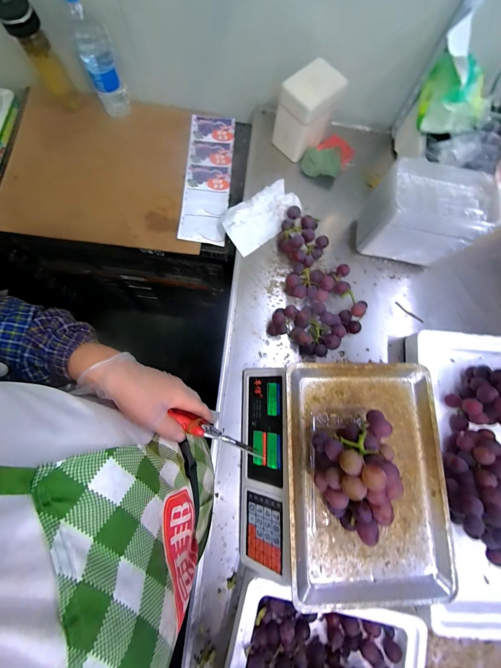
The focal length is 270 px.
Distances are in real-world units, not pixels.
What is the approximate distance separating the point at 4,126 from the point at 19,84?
0.400 feet

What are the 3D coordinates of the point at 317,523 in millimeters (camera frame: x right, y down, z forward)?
(99, 278, 395)

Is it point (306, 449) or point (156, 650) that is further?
point (306, 449)

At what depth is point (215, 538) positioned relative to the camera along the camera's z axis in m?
0.476

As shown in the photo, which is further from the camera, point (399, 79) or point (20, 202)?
point (20, 202)

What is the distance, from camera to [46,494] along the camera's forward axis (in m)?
0.192

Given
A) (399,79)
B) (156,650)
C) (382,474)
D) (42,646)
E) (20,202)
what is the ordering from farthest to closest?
1. (20,202)
2. (399,79)
3. (382,474)
4. (156,650)
5. (42,646)

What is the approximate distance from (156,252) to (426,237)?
22.95 inches

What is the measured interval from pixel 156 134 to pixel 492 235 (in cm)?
84.6

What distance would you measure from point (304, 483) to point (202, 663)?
342 mm

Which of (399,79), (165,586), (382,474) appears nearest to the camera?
(165,586)

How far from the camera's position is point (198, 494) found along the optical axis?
38.6cm

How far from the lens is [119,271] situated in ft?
2.713

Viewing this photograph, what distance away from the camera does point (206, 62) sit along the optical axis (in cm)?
61.6

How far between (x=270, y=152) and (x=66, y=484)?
2.355 ft

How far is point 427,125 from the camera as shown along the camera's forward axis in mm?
528

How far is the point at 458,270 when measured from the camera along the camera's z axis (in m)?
0.625

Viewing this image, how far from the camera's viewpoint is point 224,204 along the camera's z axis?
0.659 m

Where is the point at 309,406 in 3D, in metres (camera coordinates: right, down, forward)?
(0.096, 0.117, 0.436)

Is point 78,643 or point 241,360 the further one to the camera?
point 241,360

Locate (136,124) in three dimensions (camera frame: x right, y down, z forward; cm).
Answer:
(-28.9, -53.3, 68.5)

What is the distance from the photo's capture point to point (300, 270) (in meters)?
0.540

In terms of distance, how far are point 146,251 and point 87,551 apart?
59.5 centimetres
